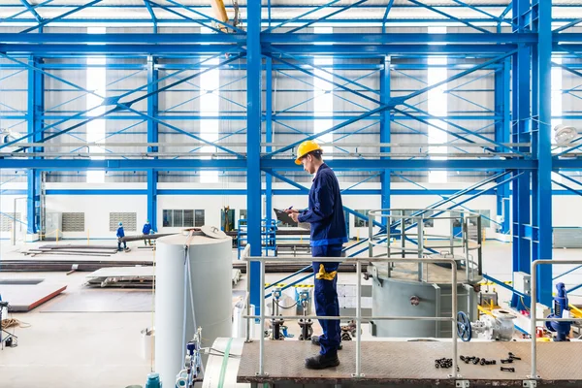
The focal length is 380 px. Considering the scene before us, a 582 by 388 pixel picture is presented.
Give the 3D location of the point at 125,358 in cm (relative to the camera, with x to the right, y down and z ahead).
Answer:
(-310, 308, 712)

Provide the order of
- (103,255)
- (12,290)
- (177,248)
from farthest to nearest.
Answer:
(103,255) > (12,290) > (177,248)

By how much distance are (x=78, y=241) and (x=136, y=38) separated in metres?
16.4

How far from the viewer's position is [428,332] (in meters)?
6.16

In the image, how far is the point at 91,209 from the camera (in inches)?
851

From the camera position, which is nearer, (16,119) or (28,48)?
(28,48)

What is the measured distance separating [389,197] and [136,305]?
1373 cm

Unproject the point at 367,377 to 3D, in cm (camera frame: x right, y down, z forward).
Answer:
(64, 155, 320)

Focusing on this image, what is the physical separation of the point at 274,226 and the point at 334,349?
12520 mm

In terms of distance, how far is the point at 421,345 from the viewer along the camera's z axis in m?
3.84

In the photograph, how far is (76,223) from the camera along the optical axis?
858 inches

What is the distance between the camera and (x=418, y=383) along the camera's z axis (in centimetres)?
318

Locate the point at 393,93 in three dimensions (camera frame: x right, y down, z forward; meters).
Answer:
(5.61, -5.51, 20.83)

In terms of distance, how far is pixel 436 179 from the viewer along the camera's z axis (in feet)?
70.9

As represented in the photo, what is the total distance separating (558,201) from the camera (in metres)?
20.7

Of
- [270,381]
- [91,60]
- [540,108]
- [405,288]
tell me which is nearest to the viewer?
[270,381]

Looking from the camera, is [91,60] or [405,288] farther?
[91,60]

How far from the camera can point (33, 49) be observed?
953 centimetres

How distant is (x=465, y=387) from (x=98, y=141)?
2212 cm

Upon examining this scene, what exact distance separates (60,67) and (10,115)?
12.5 ft

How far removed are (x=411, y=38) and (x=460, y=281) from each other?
5747mm

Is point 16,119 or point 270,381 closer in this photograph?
point 270,381

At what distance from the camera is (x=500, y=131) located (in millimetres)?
20297
